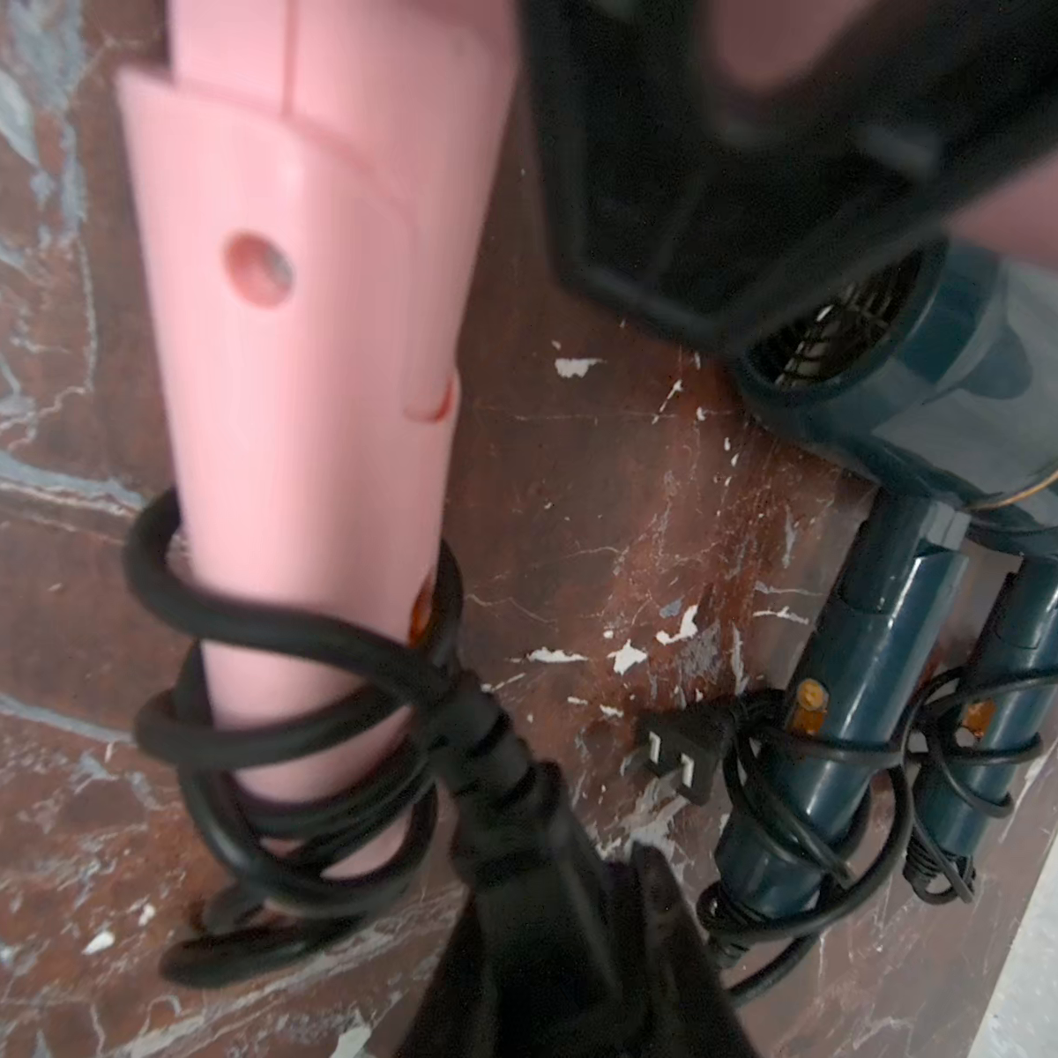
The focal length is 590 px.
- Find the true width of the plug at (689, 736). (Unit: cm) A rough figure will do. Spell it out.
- three centimetres
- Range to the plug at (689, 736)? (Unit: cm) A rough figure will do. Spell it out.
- eighteen centimetres
